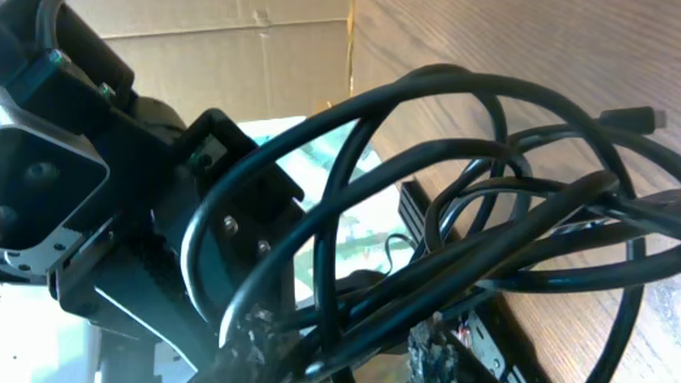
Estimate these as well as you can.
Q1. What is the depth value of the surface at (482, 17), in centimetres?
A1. about 40.0 centimetres

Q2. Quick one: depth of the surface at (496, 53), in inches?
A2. about 15.3 inches

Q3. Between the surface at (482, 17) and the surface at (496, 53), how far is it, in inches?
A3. about 1.6 inches

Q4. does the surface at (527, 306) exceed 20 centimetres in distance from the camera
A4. yep

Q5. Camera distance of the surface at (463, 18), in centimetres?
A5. about 43.2 centimetres

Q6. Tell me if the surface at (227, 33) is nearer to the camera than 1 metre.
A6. yep

